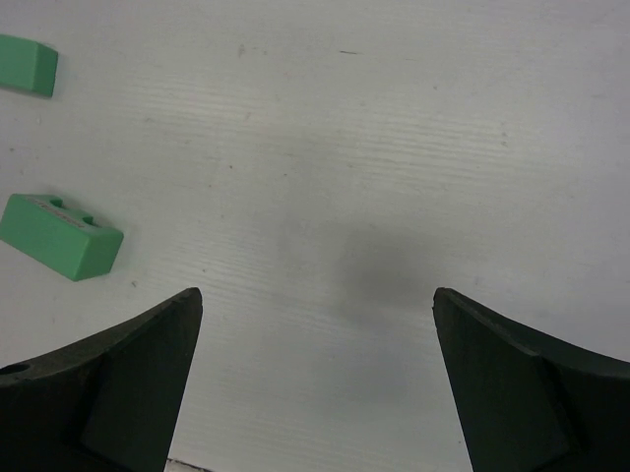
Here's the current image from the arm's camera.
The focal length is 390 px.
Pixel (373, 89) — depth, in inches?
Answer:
8.3 in
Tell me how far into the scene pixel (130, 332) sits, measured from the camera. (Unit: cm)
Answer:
9.8 cm
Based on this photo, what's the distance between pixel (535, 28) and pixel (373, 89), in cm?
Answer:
8.7 cm
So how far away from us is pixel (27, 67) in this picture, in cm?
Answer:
23.3 cm
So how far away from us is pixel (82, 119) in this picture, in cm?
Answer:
24.3 cm
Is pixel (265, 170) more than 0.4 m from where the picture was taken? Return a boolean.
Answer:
false
